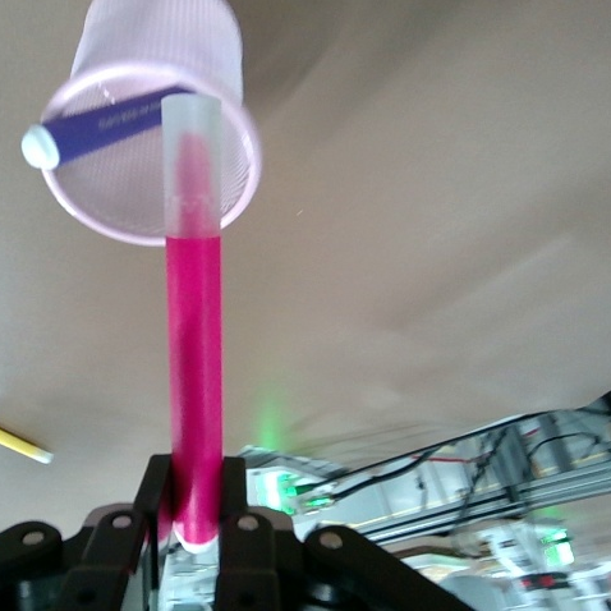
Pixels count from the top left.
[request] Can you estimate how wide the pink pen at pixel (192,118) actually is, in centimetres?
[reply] 1.4 centimetres
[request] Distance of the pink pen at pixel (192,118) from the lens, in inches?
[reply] 4.8 inches
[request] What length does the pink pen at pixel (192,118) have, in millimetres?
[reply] 127 millimetres
